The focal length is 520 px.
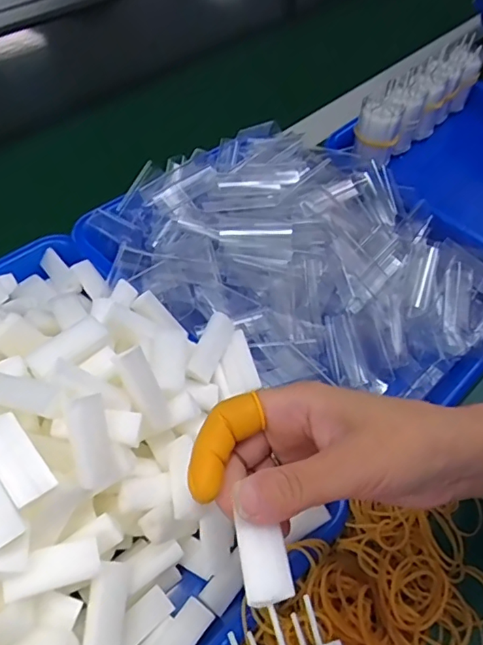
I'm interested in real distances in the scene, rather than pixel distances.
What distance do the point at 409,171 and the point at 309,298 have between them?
0.863 feet

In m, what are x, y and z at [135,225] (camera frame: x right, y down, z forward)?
(-0.092, -0.084, 0.458)

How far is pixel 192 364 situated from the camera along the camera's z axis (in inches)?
12.91

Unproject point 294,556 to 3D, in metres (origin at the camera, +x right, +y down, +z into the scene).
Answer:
(0.031, 0.138, 0.300)

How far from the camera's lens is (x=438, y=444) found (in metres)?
0.22

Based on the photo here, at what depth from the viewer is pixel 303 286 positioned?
1.275 feet

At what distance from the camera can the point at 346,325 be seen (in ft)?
1.28

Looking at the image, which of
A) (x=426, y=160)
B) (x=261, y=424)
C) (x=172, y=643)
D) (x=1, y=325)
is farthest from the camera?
(x=426, y=160)

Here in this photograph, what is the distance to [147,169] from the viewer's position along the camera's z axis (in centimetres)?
47.1

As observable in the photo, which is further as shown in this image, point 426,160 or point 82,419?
point 426,160

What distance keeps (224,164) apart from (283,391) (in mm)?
318

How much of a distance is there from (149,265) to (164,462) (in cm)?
17.4

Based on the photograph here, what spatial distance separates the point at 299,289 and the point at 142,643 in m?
0.25

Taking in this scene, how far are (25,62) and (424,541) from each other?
2.23m

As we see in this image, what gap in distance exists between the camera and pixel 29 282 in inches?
16.98

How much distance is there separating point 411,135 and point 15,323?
44.4 centimetres

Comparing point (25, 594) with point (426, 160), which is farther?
point (426, 160)

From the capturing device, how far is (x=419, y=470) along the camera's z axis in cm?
21.8

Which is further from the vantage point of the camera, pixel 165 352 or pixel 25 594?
pixel 165 352

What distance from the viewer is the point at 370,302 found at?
0.38 m

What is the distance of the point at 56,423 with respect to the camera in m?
0.27

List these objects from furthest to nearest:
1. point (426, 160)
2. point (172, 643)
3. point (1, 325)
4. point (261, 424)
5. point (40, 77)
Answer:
point (40, 77) → point (426, 160) → point (1, 325) → point (172, 643) → point (261, 424)

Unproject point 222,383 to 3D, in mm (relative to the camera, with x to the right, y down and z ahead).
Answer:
(-13, 41, 342)
